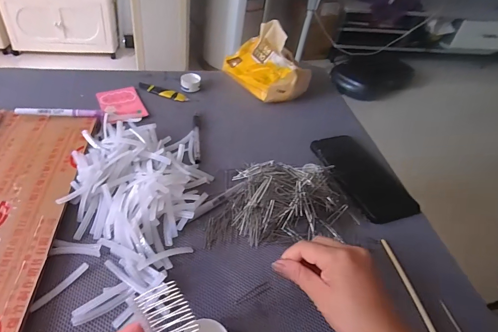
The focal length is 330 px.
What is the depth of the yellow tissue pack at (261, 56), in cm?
62.6
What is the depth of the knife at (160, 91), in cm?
61.9
